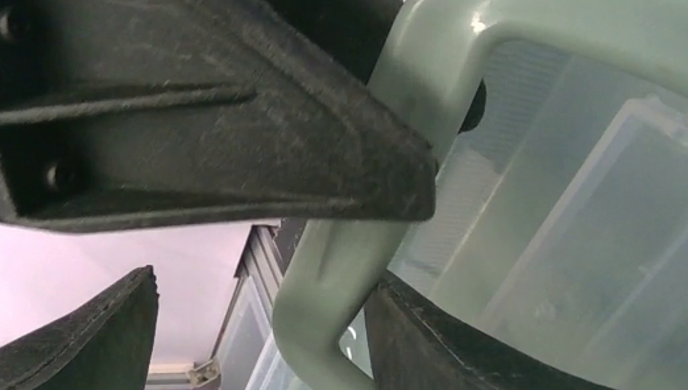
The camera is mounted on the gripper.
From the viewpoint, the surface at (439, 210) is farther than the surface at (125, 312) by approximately 16.8 centimeters.
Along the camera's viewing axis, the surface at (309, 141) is 9.6 centimeters out.
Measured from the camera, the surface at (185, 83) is 9.8 centimeters away.
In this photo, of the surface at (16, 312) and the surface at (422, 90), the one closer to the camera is the surface at (422, 90).
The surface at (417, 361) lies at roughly 9.9 centimeters from the camera.
